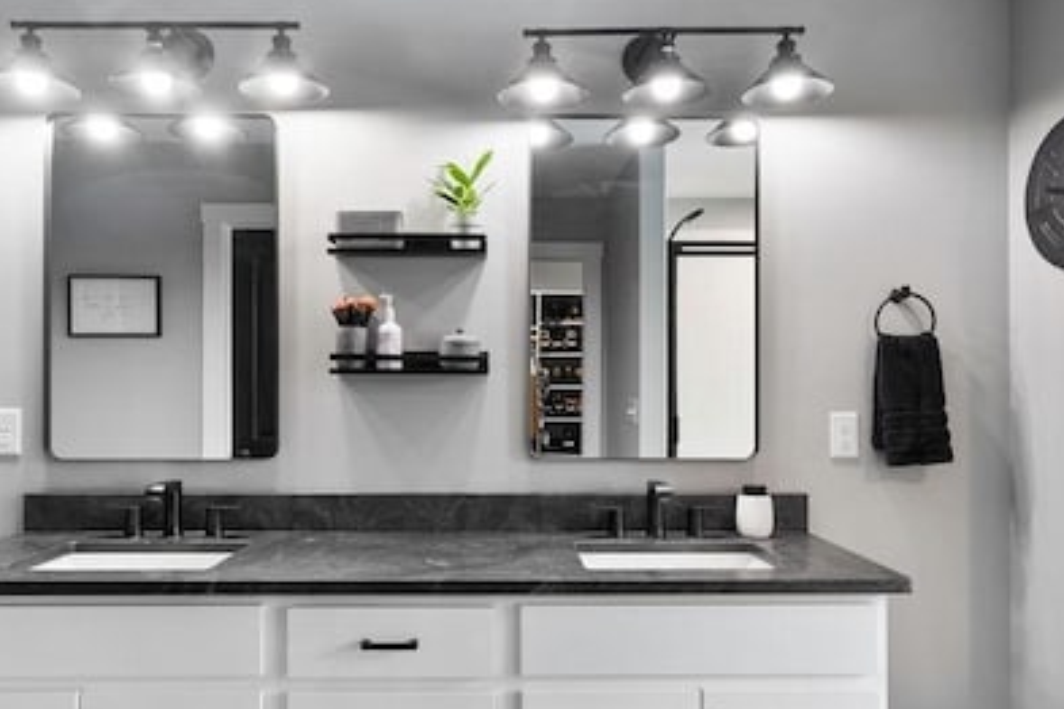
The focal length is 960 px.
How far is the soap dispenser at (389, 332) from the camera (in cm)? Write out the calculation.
Edges: (389, 294), (389, 370)
Actual span ≈ 19.6 cm
Span in pixels = 370 - 294 = 76 px
Distance from the camera = focal length * actual span / span in pixels = 960 * 19.6 / 76 = 247.6 cm
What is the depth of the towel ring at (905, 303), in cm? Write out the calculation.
Edges: (872, 316), (937, 316)
Actual span ≈ 17.6 cm
Span in pixels = 937 - 872 = 65 px
Distance from the camera = focal length * actual span / span in pixels = 960 * 17.6 / 65 = 259.9 cm
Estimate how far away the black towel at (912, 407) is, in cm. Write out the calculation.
Edges: (905, 334), (912, 467)
Actual span ≈ 34.9 cm
Span in pixels = sqrt((912 - 905)^2 + (467 - 334)^2) = 133 px
Distance from the camera = focal length * actual span / span in pixels = 960 * 34.9 / 133 = 251.9 cm
